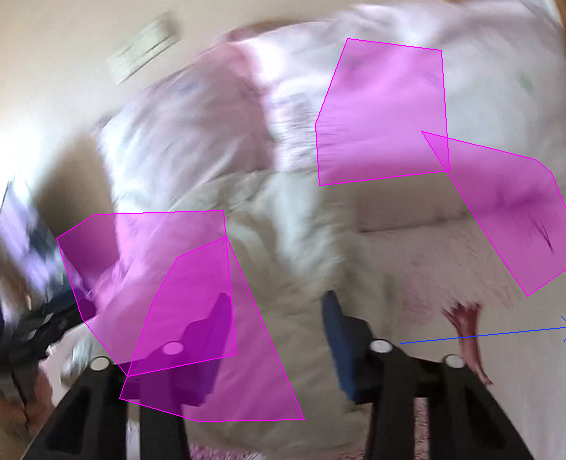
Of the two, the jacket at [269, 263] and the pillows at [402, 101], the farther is the pillows.
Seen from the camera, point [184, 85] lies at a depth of thirty-nine centimetres.
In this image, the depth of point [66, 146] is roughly sixty-one centimetres.
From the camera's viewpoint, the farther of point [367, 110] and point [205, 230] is point [367, 110].
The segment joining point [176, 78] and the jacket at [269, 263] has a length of forty-two centimetres.
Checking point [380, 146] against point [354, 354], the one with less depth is point [354, 354].
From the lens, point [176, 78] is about thirty-nine centimetres away.
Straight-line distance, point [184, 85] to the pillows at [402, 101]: thirty-seven centimetres.
